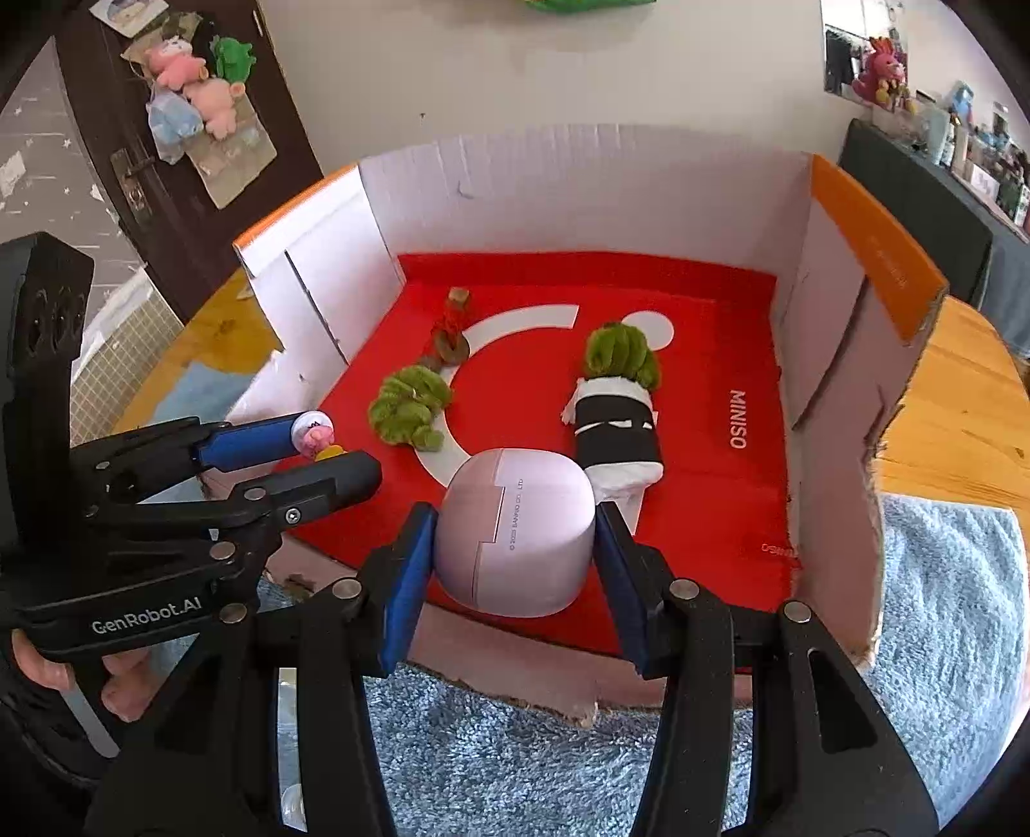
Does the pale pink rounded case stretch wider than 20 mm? Yep
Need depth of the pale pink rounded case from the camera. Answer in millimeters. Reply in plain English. I'd say 91 mm.
